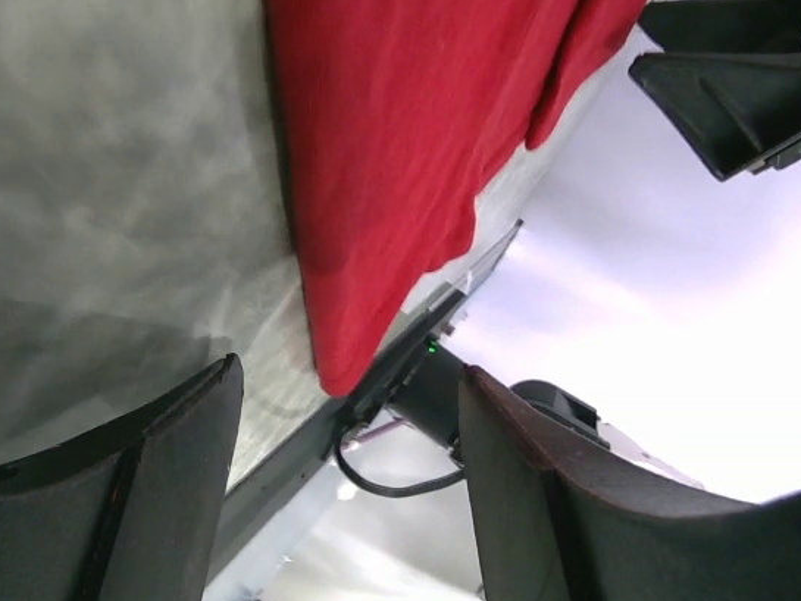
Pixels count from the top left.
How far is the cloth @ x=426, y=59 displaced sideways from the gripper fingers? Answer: 0.018 metres right.
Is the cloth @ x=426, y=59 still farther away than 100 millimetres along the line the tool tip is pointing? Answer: No.
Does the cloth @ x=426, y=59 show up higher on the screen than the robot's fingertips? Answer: Yes.
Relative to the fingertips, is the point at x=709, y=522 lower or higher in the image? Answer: Lower.
